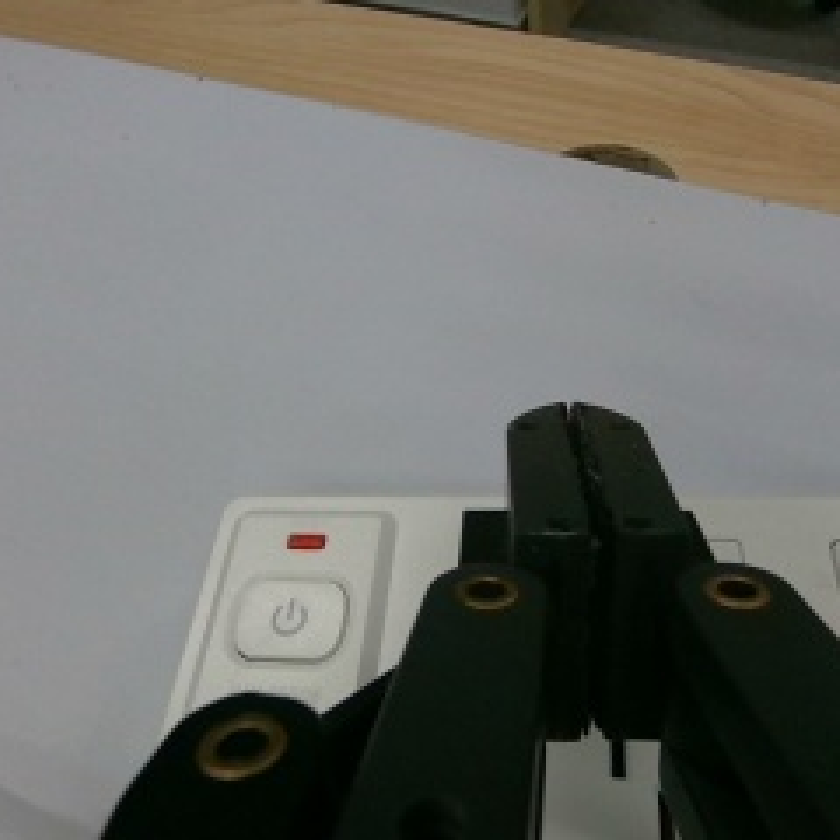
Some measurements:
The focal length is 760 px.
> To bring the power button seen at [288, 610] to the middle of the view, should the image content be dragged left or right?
Right
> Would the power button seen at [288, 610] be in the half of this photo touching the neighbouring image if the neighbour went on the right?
No
